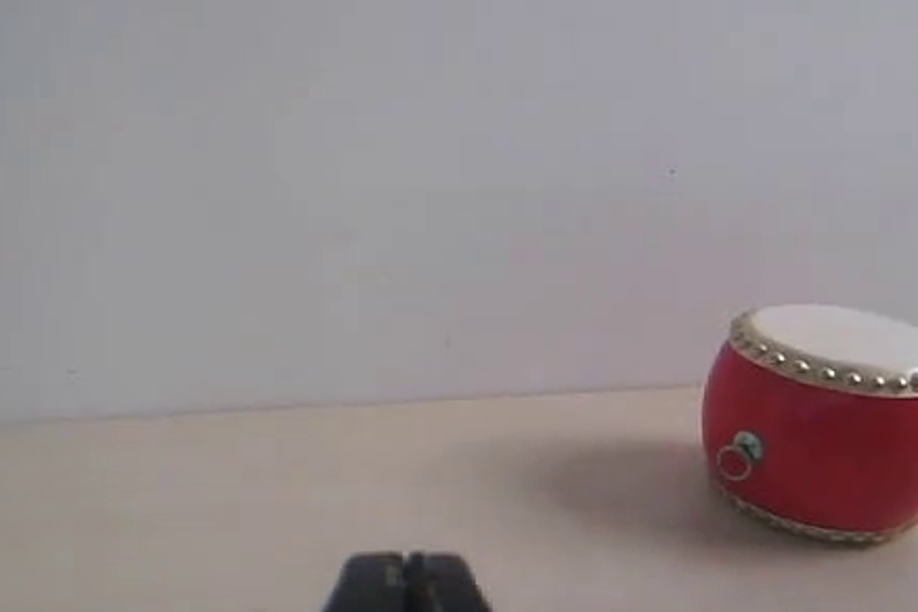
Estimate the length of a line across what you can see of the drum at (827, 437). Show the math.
True span ≈ 13.5 cm
Opposite edges: (808, 536), (853, 312)
Span in pixels = √((853 − 808)² + (536 − 312)²) = 228 px
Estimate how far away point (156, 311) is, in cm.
65.4
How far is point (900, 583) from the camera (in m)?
0.543
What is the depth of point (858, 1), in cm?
67.5
